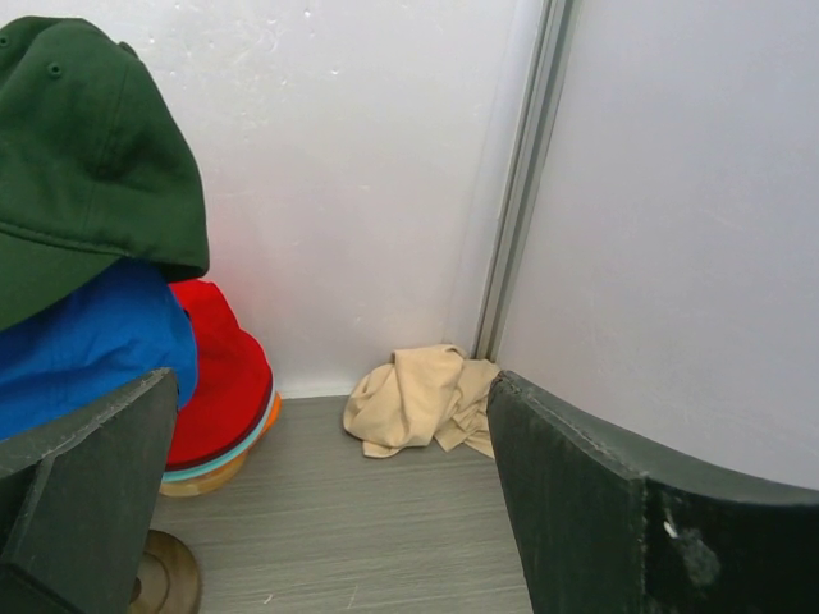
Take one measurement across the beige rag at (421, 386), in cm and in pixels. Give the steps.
Physical size: about 13.4 cm
Endpoints: (421, 348), (421, 445)
Size in pixels = 445 - 348 = 97 px
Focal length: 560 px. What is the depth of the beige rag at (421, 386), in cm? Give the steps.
Distance from the camera = focal length * physical size / size in pixels = 560 * 13.4 / 97 = 77.4 cm
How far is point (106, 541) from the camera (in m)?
0.105
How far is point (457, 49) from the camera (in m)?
0.610
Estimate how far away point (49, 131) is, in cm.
27.0
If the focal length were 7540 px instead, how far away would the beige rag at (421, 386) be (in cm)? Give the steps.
Distance from the camera = focal length * physical size / size in pixels = 7540 * 13.4 / 97 = 1041.6 cm
